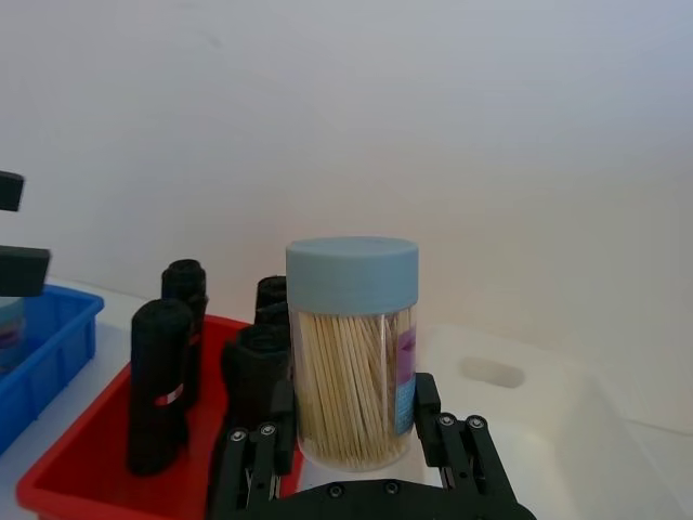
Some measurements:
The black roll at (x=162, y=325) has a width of 38 millimetres.
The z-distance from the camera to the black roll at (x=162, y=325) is 303 millimetres.
